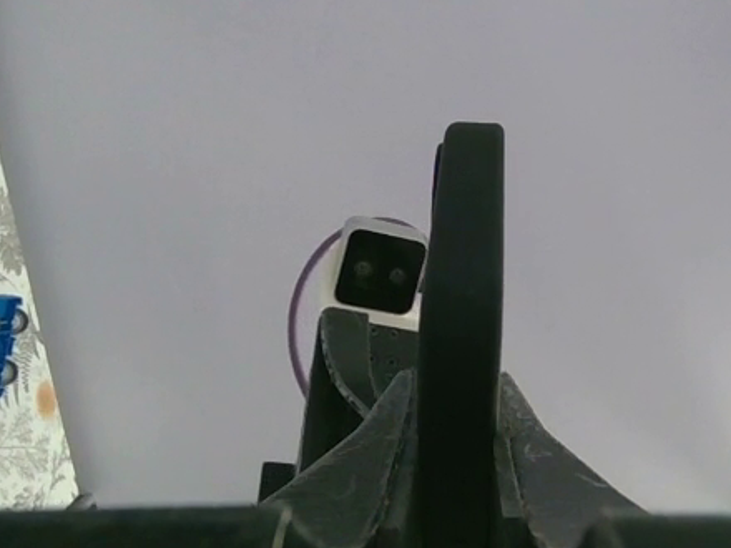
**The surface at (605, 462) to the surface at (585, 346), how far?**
15.7 cm

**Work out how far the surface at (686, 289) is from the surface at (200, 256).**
57.0 cm

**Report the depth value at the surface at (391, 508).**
7.7 cm

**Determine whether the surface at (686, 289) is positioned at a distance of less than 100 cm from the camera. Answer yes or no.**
yes

